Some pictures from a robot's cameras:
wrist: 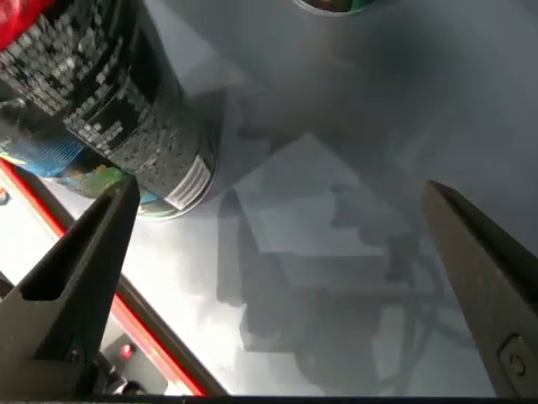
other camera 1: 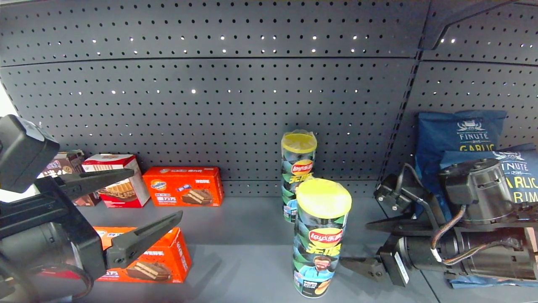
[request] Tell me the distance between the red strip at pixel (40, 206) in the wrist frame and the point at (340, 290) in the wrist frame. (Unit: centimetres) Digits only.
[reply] 17.8
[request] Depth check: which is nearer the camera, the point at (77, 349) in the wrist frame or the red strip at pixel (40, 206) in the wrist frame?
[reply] point at (77, 349) in the wrist frame
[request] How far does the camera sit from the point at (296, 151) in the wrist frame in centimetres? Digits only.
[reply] 21.5
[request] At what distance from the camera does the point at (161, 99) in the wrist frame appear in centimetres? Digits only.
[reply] 12.3
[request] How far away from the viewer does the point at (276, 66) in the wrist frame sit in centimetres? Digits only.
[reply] 22.8
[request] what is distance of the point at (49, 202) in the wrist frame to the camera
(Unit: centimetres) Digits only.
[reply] 21.4
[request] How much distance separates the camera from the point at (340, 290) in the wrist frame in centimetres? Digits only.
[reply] 19.7
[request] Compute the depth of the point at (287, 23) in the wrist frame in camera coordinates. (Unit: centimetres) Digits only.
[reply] 23.5
